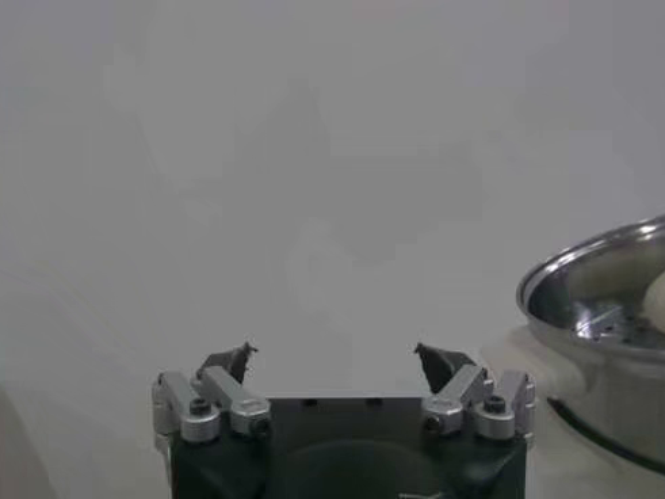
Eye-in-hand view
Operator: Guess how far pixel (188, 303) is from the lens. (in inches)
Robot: About 23.7 inches from the camera.
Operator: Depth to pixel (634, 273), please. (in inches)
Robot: Close to 16.5 inches.
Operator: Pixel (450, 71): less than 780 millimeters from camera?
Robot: Yes
